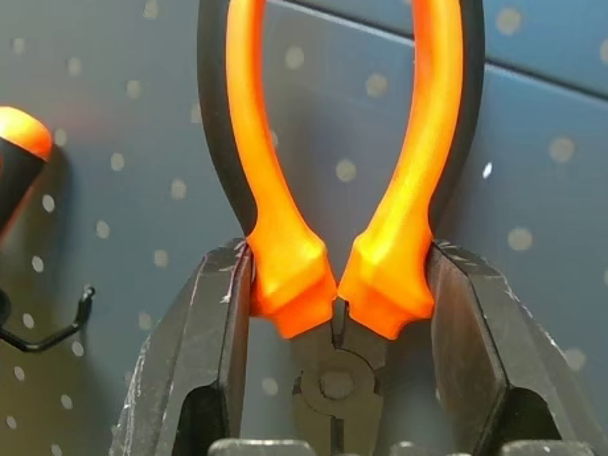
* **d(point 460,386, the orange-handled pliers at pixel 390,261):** 3.2 cm.
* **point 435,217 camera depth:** 12.6 cm.
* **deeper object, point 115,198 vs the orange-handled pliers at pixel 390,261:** Point 115,198.
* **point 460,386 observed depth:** 10.8 cm.
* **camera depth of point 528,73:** 12.9 cm.
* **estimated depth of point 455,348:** 11.3 cm.
